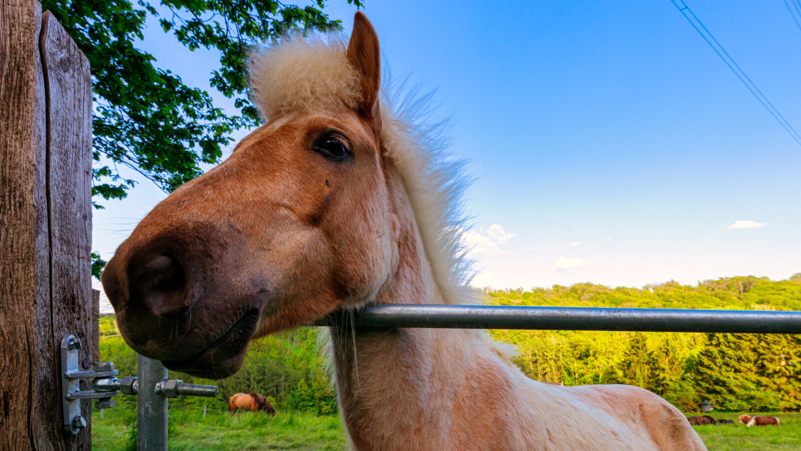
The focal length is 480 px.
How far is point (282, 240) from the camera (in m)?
0.677
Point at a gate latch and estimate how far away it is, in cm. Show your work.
Pixel: (107, 384)
Endpoints: (61, 382), (217, 394)
Size in the image = √((217 - 61)² + (394 - 382)²) = 156 px
Physical size ≈ 20.0 cm
Depth = focal length · physical size / size in the image = 480 · 20.0 / 156 = 61.5 cm
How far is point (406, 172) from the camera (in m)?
0.902
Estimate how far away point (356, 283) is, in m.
0.721
